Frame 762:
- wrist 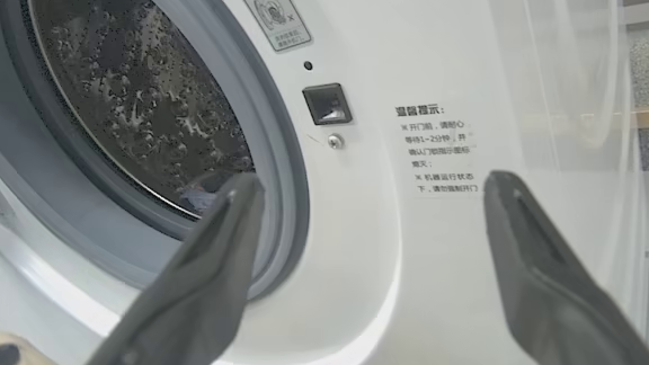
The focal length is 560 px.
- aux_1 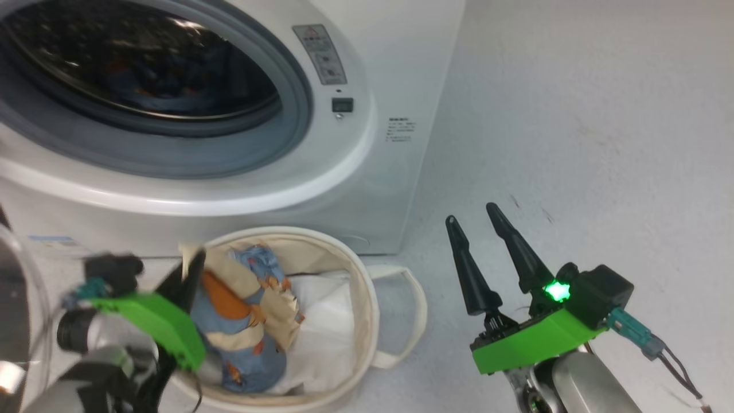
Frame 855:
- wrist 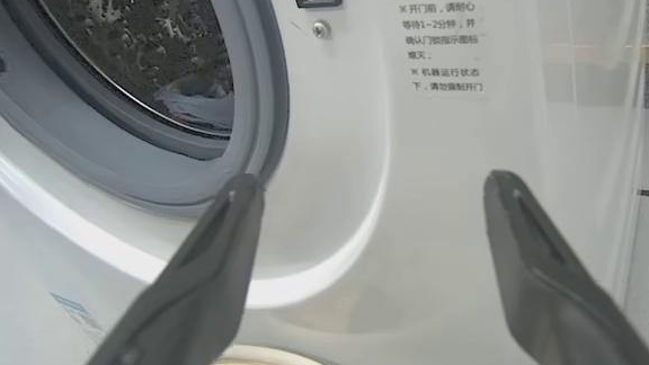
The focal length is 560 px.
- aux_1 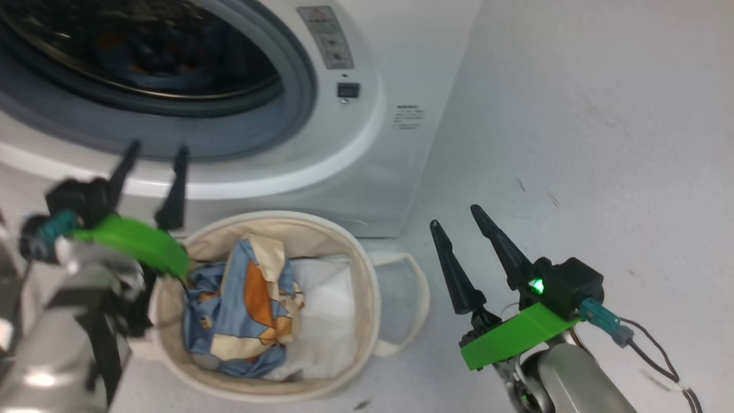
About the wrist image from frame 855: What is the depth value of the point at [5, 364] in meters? 0.858
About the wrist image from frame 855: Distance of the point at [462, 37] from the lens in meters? 0.199
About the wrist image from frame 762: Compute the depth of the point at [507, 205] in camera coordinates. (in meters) 0.092
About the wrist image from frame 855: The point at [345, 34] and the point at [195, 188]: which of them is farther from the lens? point at [195, 188]
